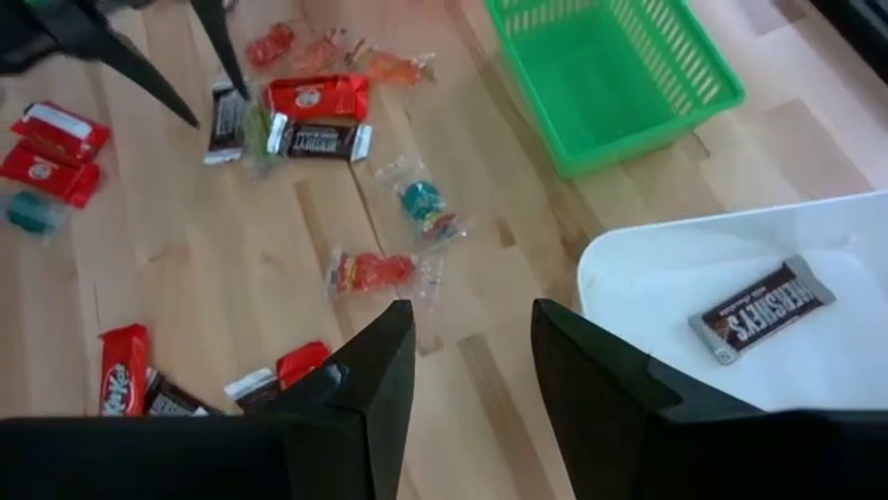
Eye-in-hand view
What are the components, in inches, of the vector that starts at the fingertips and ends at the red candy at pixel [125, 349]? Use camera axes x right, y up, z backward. (-8.8, -1.9, -7.6)
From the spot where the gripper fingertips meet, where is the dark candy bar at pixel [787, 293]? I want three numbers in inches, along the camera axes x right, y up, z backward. (7.5, -0.3, -6.0)
